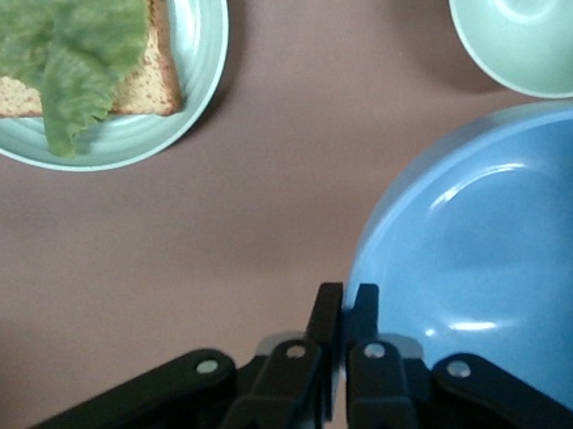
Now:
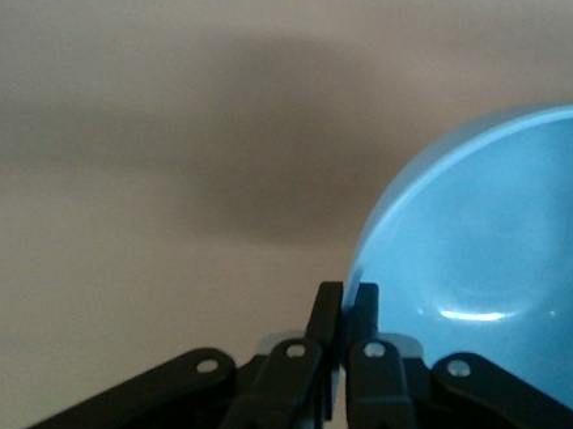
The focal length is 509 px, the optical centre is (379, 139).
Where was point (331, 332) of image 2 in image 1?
on the gripper
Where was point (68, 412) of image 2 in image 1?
on the gripper
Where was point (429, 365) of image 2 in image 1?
moved
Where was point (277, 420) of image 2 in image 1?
on the gripper
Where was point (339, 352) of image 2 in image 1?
on the gripper
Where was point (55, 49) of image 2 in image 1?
hidden
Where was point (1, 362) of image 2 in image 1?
out of view
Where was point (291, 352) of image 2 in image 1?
on the gripper
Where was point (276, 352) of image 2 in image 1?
on the gripper
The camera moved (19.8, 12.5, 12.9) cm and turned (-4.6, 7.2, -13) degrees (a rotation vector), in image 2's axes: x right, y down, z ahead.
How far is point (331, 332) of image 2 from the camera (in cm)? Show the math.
Same point in image 1: it moves with the camera, so can't triangulate
Depth by eye ≈ 13.1 cm
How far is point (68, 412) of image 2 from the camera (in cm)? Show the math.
Same point in image 1: it moves with the camera, so can't triangulate
Depth by eye ≈ 9.7 cm
